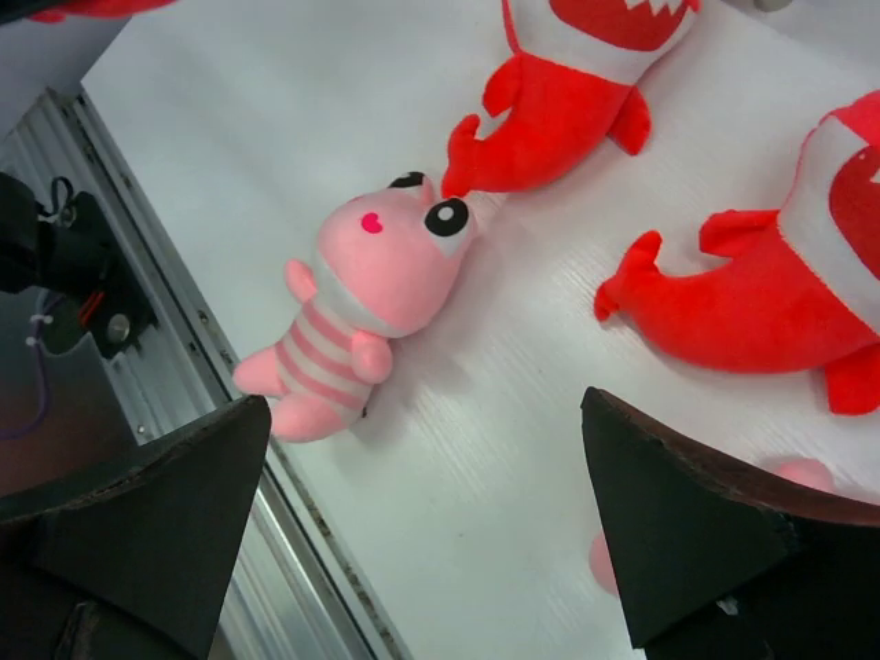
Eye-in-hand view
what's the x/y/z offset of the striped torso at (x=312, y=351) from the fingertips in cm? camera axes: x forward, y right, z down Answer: (21.3, -8.1, -0.8)
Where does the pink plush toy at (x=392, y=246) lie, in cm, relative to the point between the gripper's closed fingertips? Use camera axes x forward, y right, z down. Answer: (18.3, -2.5, -7.2)
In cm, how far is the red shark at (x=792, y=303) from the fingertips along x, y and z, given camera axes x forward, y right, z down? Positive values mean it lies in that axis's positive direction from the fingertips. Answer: (11.1, 17.4, -3.4)
